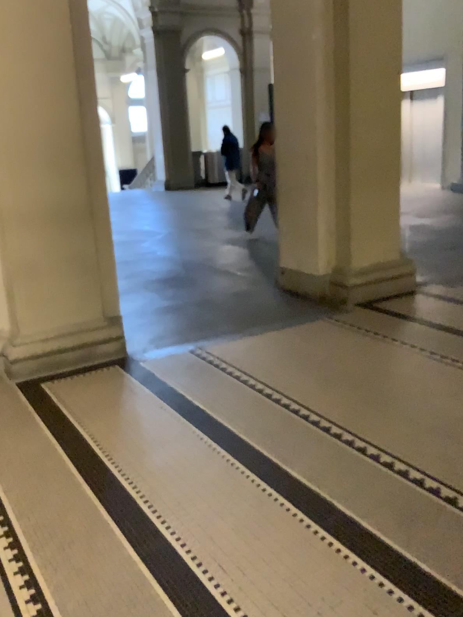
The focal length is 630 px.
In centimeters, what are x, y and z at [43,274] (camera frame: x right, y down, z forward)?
(-116, -21, 384)

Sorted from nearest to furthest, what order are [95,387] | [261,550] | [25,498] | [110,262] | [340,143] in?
[261,550] → [25,498] → [95,387] → [110,262] → [340,143]

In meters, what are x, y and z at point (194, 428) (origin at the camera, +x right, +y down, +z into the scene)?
(-0.18, 0.58, 3.03)

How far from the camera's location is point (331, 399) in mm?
3269

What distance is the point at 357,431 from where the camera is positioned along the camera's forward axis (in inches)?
114

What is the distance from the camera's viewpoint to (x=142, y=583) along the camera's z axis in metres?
2.00

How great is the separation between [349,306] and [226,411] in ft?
6.56

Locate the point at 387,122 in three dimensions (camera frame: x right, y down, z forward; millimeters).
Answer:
(1229, -1468, 4948)

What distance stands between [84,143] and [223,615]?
3011 mm

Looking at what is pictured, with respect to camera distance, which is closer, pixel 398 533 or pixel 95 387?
pixel 398 533

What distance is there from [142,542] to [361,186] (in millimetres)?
3560

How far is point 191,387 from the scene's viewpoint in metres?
3.55

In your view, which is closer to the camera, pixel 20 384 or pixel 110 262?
pixel 20 384

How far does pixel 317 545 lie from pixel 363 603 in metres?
0.29

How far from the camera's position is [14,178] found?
3611mm

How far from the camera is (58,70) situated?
366 cm

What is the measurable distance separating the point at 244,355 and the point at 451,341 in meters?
1.32

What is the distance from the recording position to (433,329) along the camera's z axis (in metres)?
4.26

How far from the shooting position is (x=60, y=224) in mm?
3865

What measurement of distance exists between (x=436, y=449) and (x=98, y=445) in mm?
1501

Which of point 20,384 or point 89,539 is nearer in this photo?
point 89,539

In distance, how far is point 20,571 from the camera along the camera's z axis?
2.08m

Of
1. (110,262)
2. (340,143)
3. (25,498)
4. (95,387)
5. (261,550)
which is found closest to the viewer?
(261,550)
